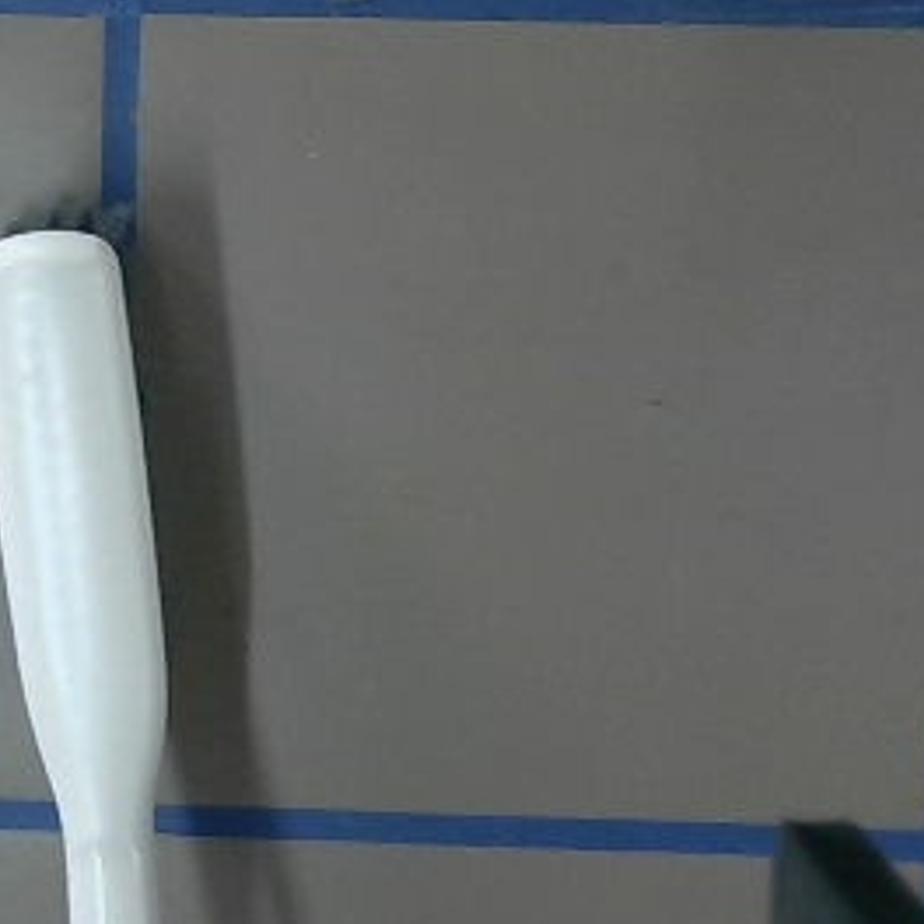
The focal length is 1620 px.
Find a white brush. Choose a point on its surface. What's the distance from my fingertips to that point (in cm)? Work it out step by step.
Where the fingertips would meet: at (344, 895), depth ≈ 16.0 cm
White brush: at (61, 418), depth ≈ 39.7 cm
Forward = object depth − fingertip depth = 39.7 − 16.0 = 23.7 cm
Right of the fingertips ≈ -5.3 cm
Down from the fingertips ≈ -2.8 cm
Distance = √(forward² + right² + down²) = √(23.7² + (-5.3)² + (-2.8)²) = 24.4 cm
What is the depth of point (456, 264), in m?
0.447
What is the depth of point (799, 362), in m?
0.448
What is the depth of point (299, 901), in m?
0.477
